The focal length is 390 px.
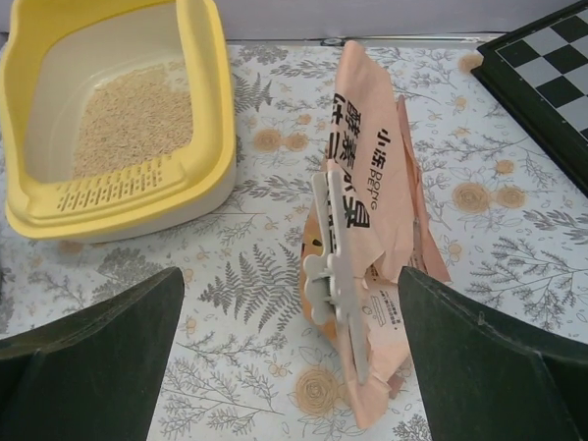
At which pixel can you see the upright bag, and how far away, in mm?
(372, 184), 308 mm

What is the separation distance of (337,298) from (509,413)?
17.1 centimetres

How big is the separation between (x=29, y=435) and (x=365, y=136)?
28.0 centimetres

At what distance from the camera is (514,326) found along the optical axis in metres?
0.088

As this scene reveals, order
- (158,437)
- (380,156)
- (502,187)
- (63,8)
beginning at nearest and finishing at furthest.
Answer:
(380,156), (158,437), (502,187), (63,8)

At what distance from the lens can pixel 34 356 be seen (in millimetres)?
66

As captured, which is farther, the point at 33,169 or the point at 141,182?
the point at 33,169

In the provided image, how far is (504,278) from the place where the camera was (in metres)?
0.382

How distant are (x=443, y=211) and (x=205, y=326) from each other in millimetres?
290

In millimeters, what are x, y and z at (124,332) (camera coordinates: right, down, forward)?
(-44, 29, 98)

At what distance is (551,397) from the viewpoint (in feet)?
0.199

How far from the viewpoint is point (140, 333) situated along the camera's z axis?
0.108 m

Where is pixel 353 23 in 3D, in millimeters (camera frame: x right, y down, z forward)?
(90, -296, 580)

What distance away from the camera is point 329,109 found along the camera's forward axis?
1.710ft

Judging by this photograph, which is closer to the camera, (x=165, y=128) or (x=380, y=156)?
(x=380, y=156)

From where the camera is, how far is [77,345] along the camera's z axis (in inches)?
3.05

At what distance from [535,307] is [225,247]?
1.083 feet

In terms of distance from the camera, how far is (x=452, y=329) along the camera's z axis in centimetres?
9.8
